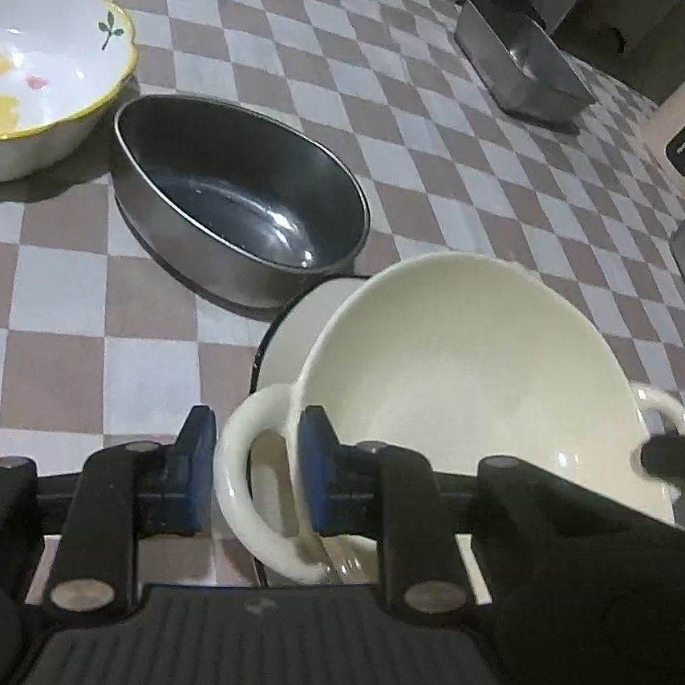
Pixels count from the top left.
Question: Is the dark metal bowl near (245,211) too broad to fit between fingers with a 20 centimetres opening?
1) No 2) Yes
Answer: 1

Question: If the dark metal bowl near (245,211) stays put, which way does the cream bowl near (470,379) go to reach it, right or left?
1) right 2) left
Answer: 2

Question: Which way does the dark metal bowl near (245,211) have to go in the picture to reach the cream bowl near (470,379)? Up or down?
1) up 2) down
Answer: 2

